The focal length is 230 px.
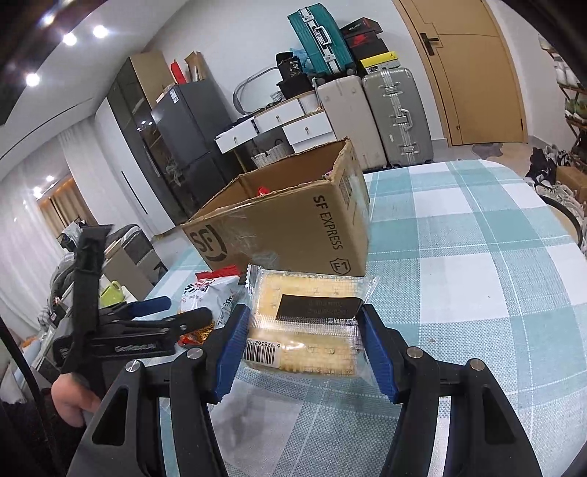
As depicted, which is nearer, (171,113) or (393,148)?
(393,148)

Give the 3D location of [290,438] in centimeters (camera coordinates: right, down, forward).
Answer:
(-0.9, 12.6, 11.6)

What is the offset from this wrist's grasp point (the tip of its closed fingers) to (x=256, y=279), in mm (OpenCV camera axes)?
(-30, -21, 7)

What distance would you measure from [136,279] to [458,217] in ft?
5.316

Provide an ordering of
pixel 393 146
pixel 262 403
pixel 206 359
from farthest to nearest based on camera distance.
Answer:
pixel 393 146 > pixel 262 403 > pixel 206 359

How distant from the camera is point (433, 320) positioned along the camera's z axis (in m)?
0.145

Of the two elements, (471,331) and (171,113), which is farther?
(171,113)

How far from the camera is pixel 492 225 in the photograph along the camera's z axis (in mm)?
183

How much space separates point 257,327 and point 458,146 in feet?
7.344

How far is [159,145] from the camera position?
2.042 m

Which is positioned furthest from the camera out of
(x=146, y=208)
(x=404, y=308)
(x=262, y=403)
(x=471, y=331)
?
(x=146, y=208)

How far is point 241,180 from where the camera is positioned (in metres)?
0.357

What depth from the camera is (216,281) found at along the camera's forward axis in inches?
9.45

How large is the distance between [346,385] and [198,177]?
2.439 meters

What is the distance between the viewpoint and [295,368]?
0.098 meters

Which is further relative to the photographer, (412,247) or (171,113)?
(171,113)

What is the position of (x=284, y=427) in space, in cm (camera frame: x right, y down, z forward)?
(-1.4, 12.2, 12.4)

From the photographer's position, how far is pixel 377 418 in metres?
0.108

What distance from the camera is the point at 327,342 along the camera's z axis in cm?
10.4

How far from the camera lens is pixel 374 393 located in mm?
123

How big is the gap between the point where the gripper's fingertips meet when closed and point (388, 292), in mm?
93

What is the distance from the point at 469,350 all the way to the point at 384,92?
5.134 feet

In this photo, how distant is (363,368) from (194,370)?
0.080 m

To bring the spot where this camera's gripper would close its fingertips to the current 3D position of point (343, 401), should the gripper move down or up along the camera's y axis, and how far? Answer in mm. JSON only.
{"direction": "down", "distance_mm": 63}

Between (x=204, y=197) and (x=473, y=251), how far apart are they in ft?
8.267

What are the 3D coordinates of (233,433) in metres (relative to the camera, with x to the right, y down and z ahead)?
(-0.055, 0.140, 0.128)

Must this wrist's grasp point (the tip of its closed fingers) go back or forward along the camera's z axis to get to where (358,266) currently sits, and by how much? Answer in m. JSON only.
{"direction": "forward", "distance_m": 0.070}
